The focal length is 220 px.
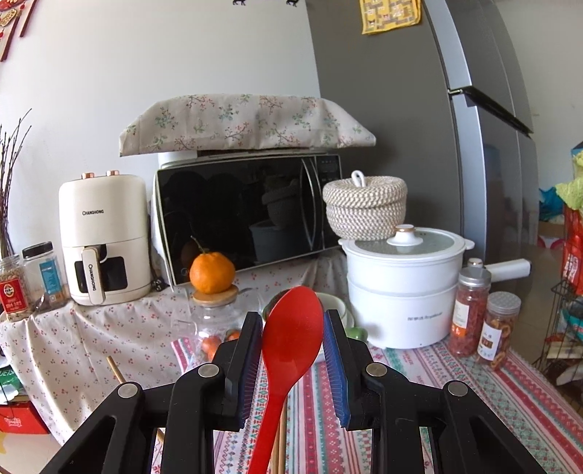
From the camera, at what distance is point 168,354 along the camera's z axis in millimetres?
566

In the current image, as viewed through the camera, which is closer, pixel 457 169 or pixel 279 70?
pixel 457 169

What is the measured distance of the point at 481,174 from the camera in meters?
0.503

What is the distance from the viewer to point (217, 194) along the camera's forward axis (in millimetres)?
546

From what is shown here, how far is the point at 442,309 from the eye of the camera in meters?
0.395

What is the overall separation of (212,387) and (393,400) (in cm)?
5.4

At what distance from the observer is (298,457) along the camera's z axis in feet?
0.820

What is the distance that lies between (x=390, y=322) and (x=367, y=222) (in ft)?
0.596

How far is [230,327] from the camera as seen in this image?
49.8 centimetres

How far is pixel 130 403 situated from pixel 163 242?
523 millimetres

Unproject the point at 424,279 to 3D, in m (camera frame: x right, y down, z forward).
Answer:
(0.203, 0.052, 0.379)

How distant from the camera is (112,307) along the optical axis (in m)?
0.504

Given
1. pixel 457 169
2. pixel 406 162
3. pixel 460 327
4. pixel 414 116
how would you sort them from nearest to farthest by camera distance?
pixel 460 327 < pixel 457 169 < pixel 414 116 < pixel 406 162

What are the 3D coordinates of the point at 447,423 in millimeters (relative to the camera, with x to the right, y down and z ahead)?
(43, 49, 53)

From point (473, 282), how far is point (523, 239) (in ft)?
2.557

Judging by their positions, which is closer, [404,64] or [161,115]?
[161,115]

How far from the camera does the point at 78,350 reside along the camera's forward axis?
1.465 feet

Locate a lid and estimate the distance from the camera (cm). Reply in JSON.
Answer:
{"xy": [366, 192], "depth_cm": 44.8}
